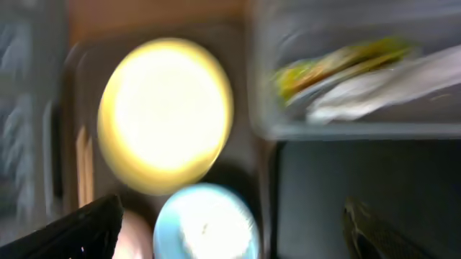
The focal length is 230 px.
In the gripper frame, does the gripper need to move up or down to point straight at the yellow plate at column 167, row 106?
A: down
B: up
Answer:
A
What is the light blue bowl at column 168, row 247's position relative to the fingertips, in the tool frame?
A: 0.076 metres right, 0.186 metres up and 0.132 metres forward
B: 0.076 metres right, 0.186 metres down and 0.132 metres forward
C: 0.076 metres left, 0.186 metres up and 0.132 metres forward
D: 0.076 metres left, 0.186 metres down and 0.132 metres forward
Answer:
D
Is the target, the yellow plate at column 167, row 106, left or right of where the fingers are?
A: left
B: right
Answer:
A
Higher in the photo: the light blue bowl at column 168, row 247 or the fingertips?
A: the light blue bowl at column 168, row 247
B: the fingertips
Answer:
B
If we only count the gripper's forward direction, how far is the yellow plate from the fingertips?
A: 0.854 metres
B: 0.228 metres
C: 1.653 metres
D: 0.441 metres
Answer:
B
